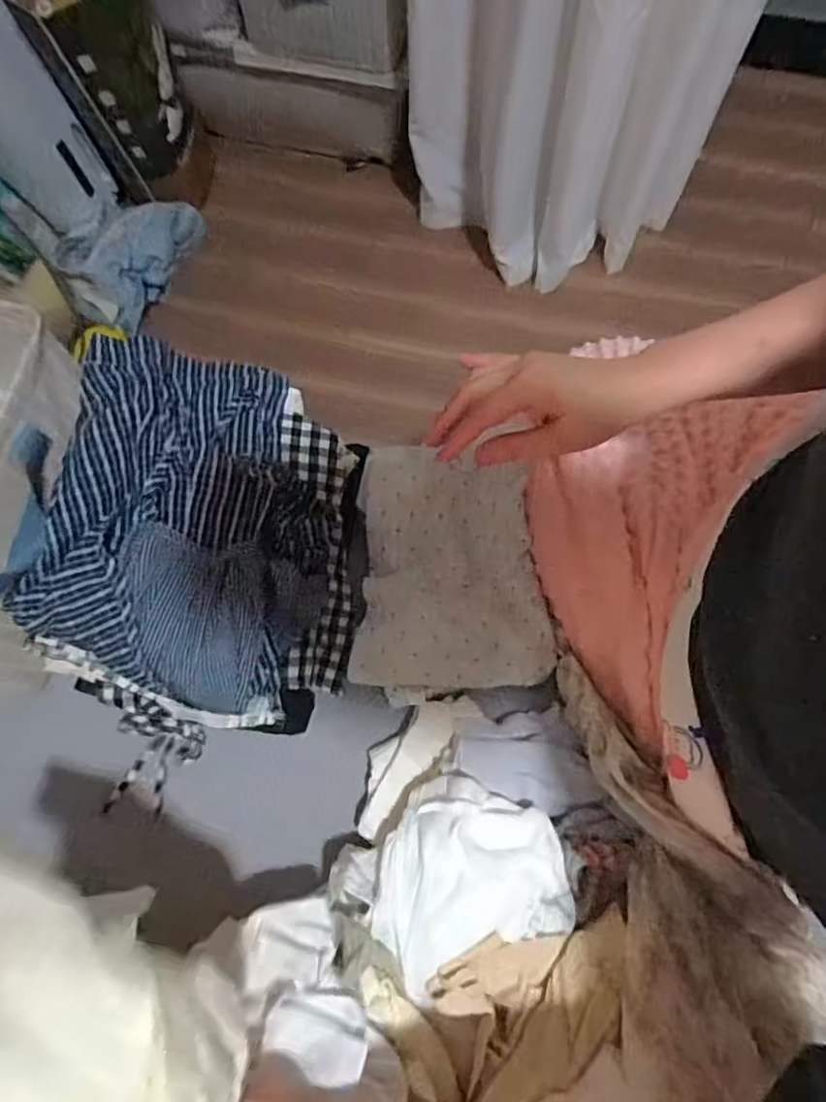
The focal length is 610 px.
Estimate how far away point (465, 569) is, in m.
0.552
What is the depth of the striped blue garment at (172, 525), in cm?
50.2
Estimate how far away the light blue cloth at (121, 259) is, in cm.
127.2
